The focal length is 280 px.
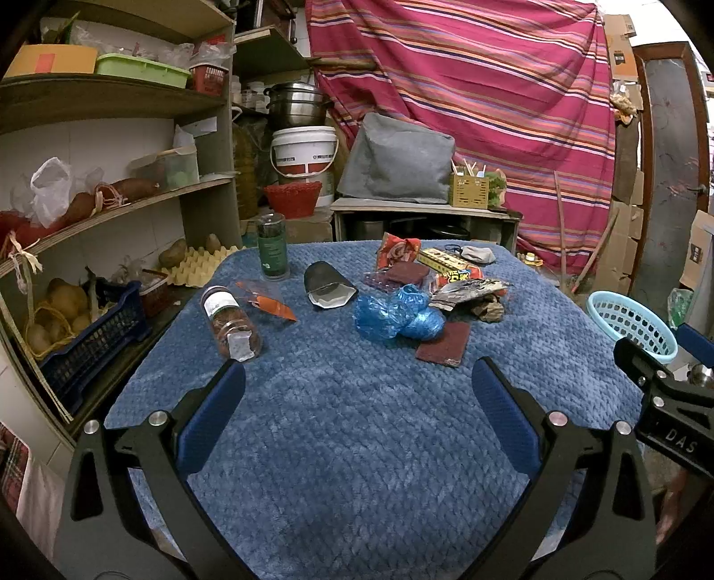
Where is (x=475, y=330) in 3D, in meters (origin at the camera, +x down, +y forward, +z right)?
(0.065, 0.361, 0.168)

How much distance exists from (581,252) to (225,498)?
6.576 ft

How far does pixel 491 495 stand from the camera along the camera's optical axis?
151 millimetres

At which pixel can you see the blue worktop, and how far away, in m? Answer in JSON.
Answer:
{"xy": [357, 446], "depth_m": 0.212}

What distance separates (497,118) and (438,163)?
0.579 meters

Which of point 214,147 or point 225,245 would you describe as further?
point 225,245

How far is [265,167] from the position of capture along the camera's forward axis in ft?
3.812

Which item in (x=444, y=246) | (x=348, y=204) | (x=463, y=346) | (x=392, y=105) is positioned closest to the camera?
(x=463, y=346)

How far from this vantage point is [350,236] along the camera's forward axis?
116.9 cm

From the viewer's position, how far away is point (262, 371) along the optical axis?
29.9 centimetres

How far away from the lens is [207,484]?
16.1 cm

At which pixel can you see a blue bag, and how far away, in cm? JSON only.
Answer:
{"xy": [397, 314], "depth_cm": 32.6}

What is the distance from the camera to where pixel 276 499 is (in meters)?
0.160

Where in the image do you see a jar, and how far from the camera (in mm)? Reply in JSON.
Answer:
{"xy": [230, 323], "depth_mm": 315}

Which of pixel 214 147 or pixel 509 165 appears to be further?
pixel 509 165

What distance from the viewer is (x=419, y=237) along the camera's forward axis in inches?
46.24

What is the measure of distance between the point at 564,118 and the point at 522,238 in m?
0.810

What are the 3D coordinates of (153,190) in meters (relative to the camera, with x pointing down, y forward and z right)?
(-0.244, 0.540, -0.527)

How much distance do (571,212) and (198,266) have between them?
1933 mm

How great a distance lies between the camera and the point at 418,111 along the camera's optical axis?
1.148 meters
